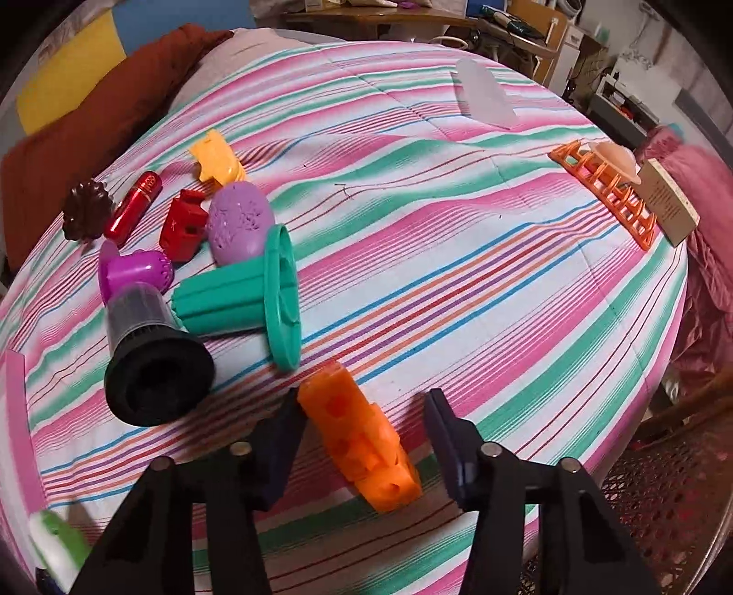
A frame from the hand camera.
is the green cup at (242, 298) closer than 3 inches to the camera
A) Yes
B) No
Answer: B) No
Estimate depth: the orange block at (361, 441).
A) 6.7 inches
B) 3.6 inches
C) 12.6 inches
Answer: B) 3.6 inches
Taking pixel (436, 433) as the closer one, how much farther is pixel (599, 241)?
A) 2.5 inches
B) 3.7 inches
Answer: A) 2.5 inches
